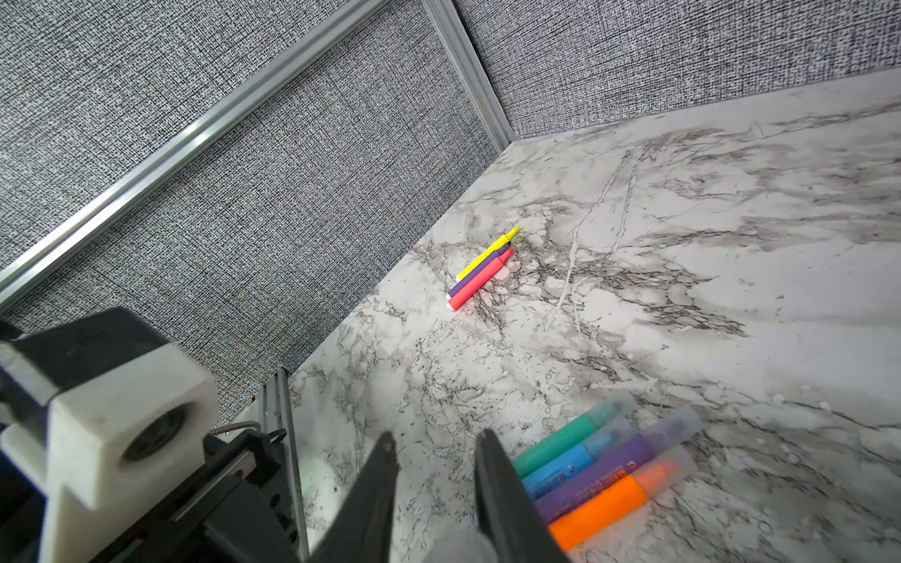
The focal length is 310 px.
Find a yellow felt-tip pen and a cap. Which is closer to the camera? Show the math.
Yellow felt-tip pen: pixel (505, 239), depth: about 47.3 cm
Cap: pixel (671, 466), depth: about 19.5 cm
Depths: 19.5 < 47.3
Answer: cap
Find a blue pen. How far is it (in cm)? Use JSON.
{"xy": [586, 452], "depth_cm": 22.7}
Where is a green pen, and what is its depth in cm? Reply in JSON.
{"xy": [621, 403], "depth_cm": 23.3}
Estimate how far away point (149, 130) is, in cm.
50.7
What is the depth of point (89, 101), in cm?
47.0
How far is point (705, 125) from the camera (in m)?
0.397
